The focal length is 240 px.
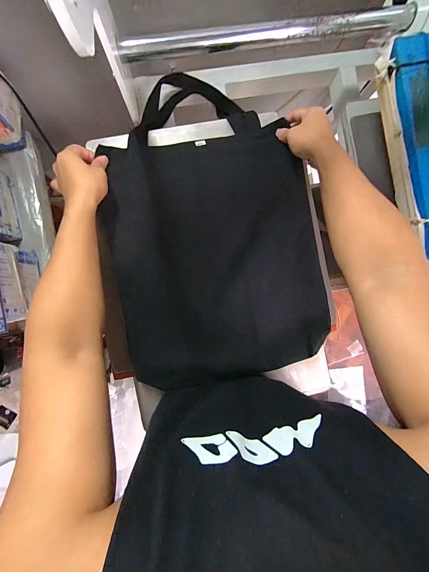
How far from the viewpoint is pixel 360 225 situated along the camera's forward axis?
32.6cm

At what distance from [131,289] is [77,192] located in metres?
0.188

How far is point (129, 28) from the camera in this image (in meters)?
0.559

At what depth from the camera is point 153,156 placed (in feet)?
1.555

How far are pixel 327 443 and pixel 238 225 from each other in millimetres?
376

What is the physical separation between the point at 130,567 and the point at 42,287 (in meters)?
0.294

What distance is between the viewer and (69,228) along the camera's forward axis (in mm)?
350

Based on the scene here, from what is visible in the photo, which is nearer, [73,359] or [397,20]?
[73,359]

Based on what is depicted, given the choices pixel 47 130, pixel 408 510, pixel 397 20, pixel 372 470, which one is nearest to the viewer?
pixel 408 510

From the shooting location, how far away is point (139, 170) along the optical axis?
0.469 meters

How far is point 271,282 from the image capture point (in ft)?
1.604

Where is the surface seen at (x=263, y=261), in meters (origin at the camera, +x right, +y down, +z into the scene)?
(0.098, -0.049, 0.488)

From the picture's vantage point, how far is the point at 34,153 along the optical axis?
620 mm

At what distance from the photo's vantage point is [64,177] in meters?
0.381

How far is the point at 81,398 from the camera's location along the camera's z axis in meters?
0.253

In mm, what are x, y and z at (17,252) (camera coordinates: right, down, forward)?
(-423, -71, 525)

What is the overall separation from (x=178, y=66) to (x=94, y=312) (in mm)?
593

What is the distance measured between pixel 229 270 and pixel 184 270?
89 millimetres

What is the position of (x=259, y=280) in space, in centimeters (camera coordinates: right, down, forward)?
(8.9, -1.1, 48.9)

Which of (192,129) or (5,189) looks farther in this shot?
(5,189)

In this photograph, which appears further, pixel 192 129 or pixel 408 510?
pixel 192 129

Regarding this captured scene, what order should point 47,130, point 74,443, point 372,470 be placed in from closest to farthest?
point 372,470, point 74,443, point 47,130

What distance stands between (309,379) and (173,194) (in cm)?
47.7
